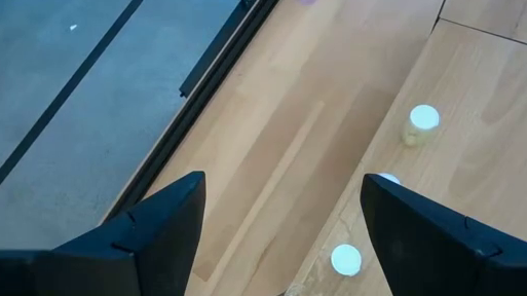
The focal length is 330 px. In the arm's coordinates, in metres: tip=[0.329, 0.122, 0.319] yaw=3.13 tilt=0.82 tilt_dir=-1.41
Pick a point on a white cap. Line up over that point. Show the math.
White cap: at (423, 115)
Spot straight below the gripper: (314, 262)
Offset right in the image ≈ 0.122 m
Offset up in the image ≈ 0.129 m
Image right, in the arm's axes = (cos(yaw), sin(yaw)) = (cos(3.13), sin(3.13)) = (-1.000, 0.012)
Image up, in the arm's axes = (-sin(yaw), cos(yaw)) = (-0.012, -1.000)
Move = offset right × image right + offset up × image up = 0.122 × (-1.000, 0.012) + 0.129 × (-0.012, -1.000) = (-0.124, -0.128) m
Goal = tip + move = (0.329, 0.122) + (-0.124, -0.128) = (0.205, -0.006) m
Length of the move = √((-0.124)² + (-0.128)²) = 0.178 m
Already lined up (within 0.02 m)? 0.178 ≥ 0.02, so no
